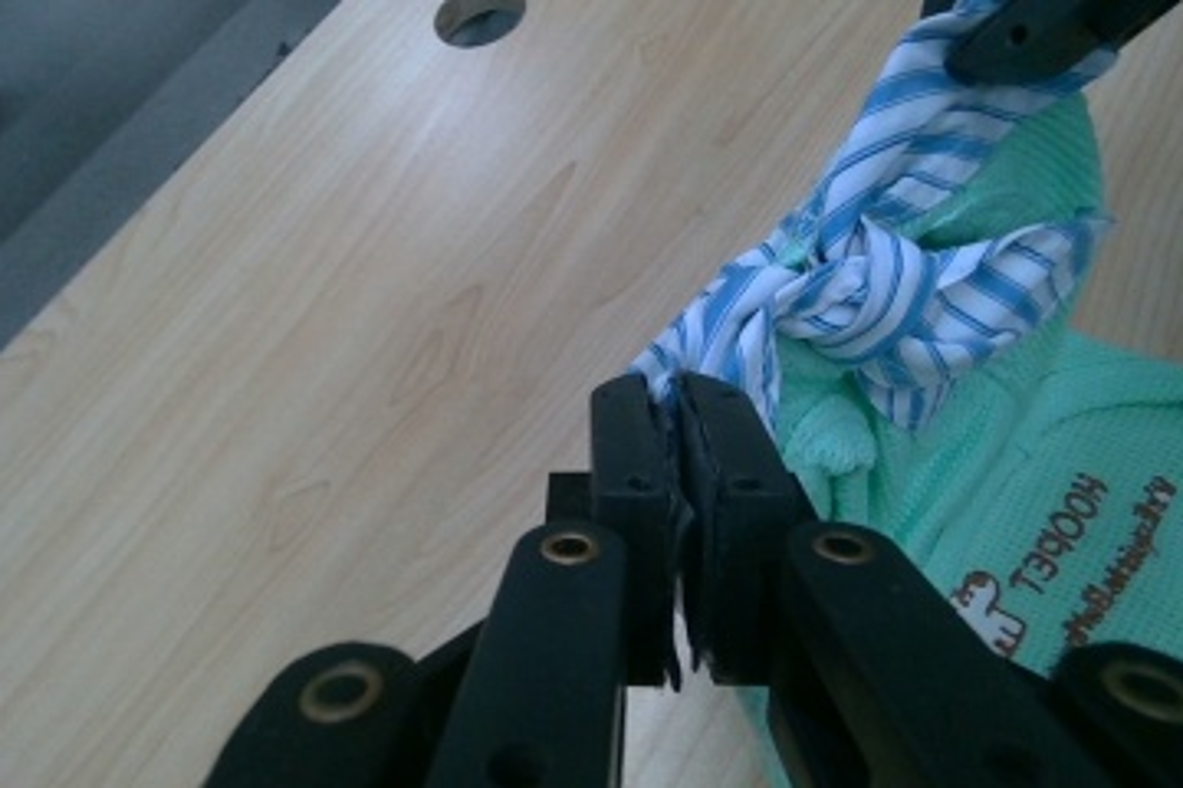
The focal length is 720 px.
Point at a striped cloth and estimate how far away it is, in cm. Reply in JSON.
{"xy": [905, 310], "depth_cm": 10.4}
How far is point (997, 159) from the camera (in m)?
0.132
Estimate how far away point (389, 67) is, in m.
0.361
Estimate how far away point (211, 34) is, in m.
1.298
